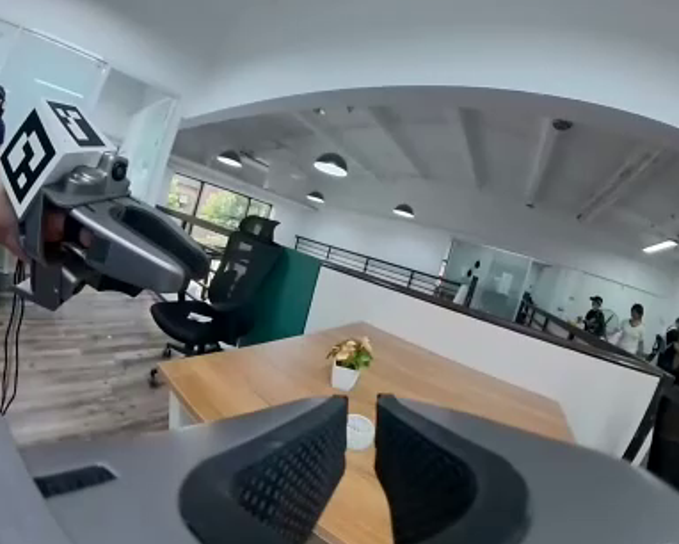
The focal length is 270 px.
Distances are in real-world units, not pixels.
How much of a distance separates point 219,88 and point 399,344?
3221mm

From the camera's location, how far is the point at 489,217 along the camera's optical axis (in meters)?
5.110

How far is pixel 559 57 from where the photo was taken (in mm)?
923

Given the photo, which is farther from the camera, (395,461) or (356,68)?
(356,68)

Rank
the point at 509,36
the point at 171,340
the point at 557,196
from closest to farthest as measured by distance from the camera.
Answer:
the point at 509,36
the point at 171,340
the point at 557,196

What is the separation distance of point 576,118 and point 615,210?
202.36 inches

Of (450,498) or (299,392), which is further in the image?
(299,392)

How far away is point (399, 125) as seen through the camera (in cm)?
433.4

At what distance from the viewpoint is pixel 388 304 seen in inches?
52.90

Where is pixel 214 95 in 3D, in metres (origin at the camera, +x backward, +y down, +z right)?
(-2.620, -1.989, -1.464)

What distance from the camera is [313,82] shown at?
1.804 meters

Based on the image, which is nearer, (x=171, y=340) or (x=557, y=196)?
(x=171, y=340)

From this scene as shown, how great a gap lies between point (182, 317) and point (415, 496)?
1789 millimetres

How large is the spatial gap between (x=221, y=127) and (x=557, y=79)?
5251 millimetres

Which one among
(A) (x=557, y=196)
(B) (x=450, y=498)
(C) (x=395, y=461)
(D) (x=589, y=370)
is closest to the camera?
(B) (x=450, y=498)

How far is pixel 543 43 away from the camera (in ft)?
3.159

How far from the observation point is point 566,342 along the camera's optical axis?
0.907m

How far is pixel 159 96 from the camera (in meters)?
2.764

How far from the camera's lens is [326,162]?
3625 millimetres

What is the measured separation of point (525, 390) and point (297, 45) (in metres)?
2.967

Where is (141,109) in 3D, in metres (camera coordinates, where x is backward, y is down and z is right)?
(-3.177, -2.360, -2.985)

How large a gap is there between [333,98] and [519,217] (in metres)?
4.878

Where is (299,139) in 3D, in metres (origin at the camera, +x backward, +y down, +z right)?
(-5.531, -2.887, -0.913)
